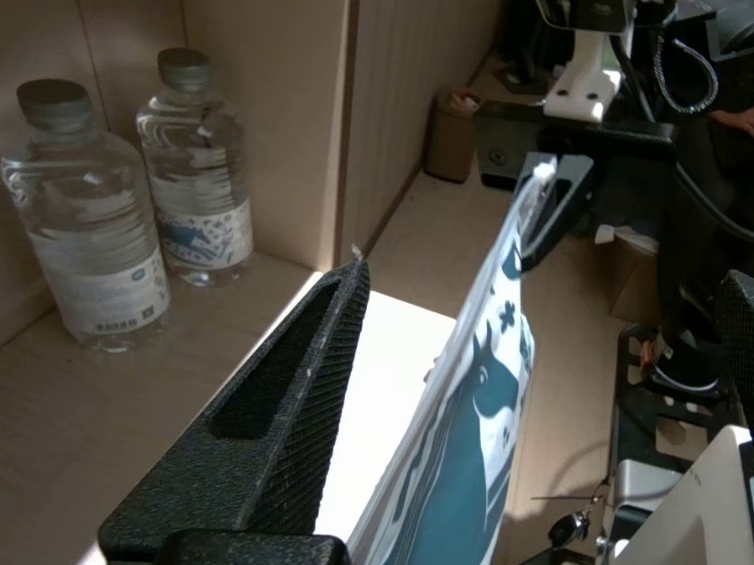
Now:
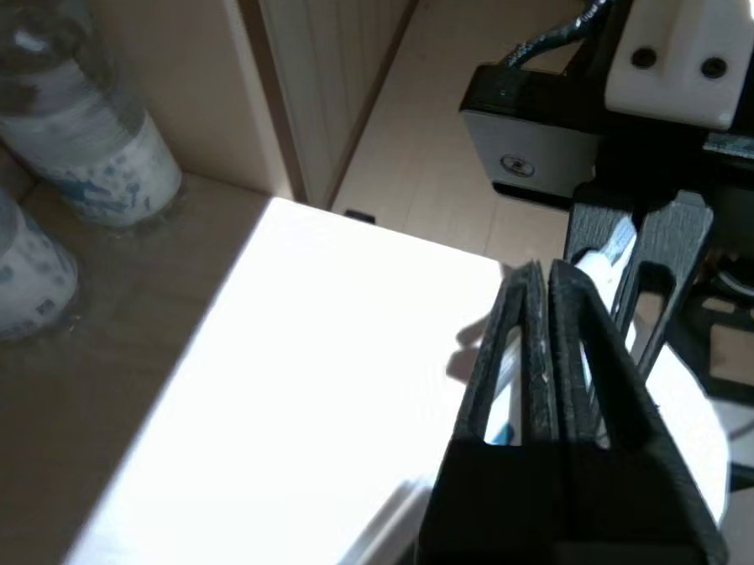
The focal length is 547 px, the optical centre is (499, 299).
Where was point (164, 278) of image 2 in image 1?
[228, 315]
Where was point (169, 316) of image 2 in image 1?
[228, 340]
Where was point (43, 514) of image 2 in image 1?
[109, 470]
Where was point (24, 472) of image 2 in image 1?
[98, 438]
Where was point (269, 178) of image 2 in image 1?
[317, 257]
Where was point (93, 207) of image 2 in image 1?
[193, 252]
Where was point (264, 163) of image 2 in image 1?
[319, 241]
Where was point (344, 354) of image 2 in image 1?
[364, 380]
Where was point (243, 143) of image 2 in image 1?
[308, 223]
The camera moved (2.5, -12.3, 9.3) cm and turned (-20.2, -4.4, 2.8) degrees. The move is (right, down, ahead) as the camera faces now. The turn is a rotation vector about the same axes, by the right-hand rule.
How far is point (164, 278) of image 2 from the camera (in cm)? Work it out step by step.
In image 1: (228, 315)
Lens distortion: small
With the camera's turn undone = (228, 315) rotated by (20.2, 4.4, -2.8) degrees = (263, 132)
Disparity in y = 132 − 278 = -146 px
Pixels from centre = 132 − 299 = -167 px
Depth = (focal length × move down − pixels from centre × move ahead) ÷ disparity = (547 × (-12.3) − (-167) × 9.3) ÷ (-146) = (-6728.1 − (-1553.1)) ÷ (-146) = -5175 ÷ (-146) = 35.4 cm
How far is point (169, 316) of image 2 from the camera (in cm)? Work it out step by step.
In image 1: (228, 340)
Lens distortion: small
With the camera's turn undone = (228, 340) rotated by (20.2, 4.4, -2.8) degrees = (269, 158)
Disparity in y = 158 − 316 = -158 px
Pixels from centre = 158 − 299 = -141 px
Depth = (focal length × move down − pixels from centre × move ahead) ÷ disparity = (547 × (-12.3) − (-141) × 9.3) ÷ (-158) = (-6728.1 − (-1311.3)) ÷ (-158) = -5416.8 ÷ (-158) = 34.3 cm
